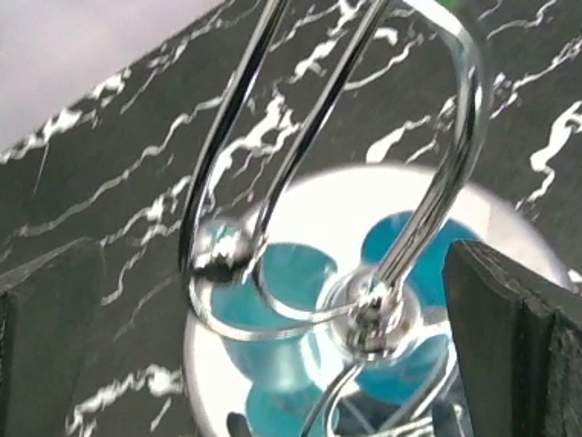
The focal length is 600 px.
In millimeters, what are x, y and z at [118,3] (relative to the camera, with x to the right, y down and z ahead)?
(-100, -125, 343)

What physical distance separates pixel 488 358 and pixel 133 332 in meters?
0.168

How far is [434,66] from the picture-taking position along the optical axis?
300 mm

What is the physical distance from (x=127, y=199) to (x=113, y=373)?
84 mm

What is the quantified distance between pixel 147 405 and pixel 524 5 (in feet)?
0.890

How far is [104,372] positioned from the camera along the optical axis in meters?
0.242

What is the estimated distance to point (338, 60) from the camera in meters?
0.314

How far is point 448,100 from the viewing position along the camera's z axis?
29.1cm

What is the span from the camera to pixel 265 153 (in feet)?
0.944

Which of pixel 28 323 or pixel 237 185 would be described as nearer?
pixel 28 323

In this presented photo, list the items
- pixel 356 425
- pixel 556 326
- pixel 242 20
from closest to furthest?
pixel 556 326 → pixel 356 425 → pixel 242 20

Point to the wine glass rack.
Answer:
(370, 310)

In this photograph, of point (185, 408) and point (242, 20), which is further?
point (242, 20)

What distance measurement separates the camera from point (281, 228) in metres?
0.238

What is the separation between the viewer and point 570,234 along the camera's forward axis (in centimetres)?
24.1

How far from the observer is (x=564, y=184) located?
25.3 centimetres

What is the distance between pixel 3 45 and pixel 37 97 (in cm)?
3.2

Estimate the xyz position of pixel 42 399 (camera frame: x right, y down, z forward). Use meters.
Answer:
(-0.046, 0.034, 0.114)
